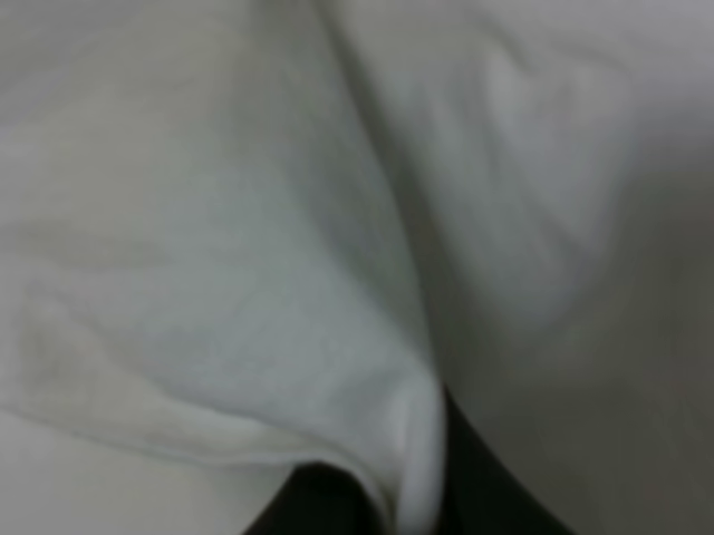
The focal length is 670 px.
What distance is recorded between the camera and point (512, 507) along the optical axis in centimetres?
8.3

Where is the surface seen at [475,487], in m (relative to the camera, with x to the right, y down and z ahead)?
(0.014, 0.028, 0.088)

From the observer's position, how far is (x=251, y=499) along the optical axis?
0.523ft

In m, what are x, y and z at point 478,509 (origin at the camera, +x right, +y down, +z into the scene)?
(0.014, 0.029, 0.083)

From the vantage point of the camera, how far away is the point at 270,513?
0.278ft

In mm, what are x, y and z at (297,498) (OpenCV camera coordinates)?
(-8, 29, 87)

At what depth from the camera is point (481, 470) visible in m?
0.092

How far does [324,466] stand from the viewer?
94mm

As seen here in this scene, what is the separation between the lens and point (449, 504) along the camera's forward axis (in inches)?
3.37

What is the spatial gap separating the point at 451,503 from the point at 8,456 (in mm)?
119

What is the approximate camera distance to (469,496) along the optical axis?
86mm

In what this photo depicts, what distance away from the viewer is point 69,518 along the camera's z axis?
0.161 metres

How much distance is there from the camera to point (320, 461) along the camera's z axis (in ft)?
0.314
